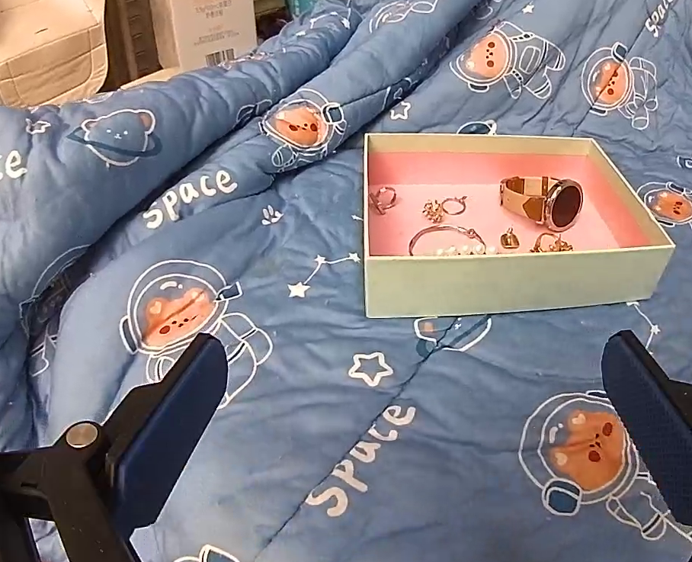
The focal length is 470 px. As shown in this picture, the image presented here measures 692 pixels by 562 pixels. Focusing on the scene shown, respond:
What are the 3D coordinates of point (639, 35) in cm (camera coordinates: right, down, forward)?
(31.6, -25.9, 38.3)

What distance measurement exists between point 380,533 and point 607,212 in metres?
0.30

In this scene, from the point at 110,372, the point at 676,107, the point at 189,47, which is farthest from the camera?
the point at 189,47

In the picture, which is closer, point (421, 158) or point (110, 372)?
point (110, 372)

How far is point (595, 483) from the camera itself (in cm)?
19.2

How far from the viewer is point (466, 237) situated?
336mm

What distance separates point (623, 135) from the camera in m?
0.41

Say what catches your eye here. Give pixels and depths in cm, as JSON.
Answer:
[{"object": "blanket", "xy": [382, 440], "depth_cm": 22.1}, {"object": "box", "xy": [511, 291], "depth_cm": 26.7}]

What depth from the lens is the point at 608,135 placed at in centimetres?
41.7

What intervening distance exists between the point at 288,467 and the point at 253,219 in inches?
7.40

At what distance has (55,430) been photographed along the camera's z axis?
23.1 cm

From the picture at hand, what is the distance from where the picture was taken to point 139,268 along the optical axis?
0.27 metres

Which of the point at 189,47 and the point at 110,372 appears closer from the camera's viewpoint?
the point at 110,372

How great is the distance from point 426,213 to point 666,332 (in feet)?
0.65

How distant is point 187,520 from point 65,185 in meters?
0.20

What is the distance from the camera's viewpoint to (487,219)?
350 mm

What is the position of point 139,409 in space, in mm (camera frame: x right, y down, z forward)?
(-42, 27, 85)

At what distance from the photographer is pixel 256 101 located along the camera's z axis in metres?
0.37
